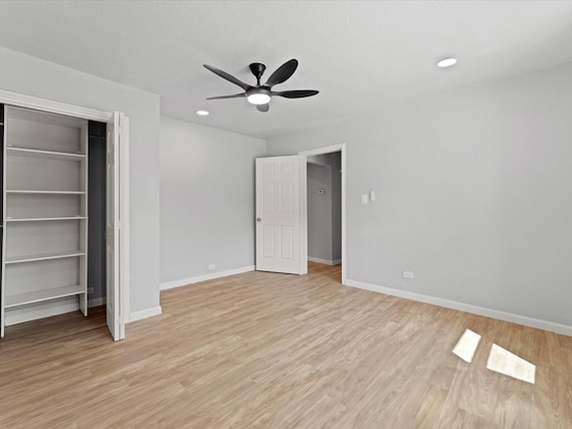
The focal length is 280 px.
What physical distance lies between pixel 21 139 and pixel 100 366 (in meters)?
2.64

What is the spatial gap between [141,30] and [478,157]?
3.65m

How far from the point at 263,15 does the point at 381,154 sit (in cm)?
271

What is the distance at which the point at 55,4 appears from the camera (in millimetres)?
1852

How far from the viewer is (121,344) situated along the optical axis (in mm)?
2524

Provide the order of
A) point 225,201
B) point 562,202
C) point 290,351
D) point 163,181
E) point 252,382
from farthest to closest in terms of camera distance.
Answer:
1. point 225,201
2. point 163,181
3. point 562,202
4. point 290,351
5. point 252,382

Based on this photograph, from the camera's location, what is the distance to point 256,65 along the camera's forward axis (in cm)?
265

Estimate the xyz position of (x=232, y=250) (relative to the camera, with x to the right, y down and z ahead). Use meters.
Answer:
(-1.01, 0.68, 5.24)

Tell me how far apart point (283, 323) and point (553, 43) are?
3.56m

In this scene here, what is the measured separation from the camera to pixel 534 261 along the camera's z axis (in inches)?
119

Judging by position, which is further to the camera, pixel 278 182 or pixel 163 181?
pixel 278 182

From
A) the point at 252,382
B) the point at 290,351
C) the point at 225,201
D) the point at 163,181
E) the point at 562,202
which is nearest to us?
the point at 252,382

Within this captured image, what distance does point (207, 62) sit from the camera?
8.70 ft

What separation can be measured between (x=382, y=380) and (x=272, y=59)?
2.83 meters

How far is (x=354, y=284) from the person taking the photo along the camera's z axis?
447 cm

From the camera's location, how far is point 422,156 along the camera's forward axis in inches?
149

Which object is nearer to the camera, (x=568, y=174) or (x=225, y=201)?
(x=568, y=174)

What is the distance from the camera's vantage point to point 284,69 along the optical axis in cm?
229

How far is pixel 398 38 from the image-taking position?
237 centimetres

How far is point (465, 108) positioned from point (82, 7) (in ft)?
12.7

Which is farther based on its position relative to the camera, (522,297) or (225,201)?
(225,201)

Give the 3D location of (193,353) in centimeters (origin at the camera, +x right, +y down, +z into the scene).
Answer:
(-80, 120, 238)

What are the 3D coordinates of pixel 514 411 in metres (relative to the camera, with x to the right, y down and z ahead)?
(1.39, 1.21, 1.78)
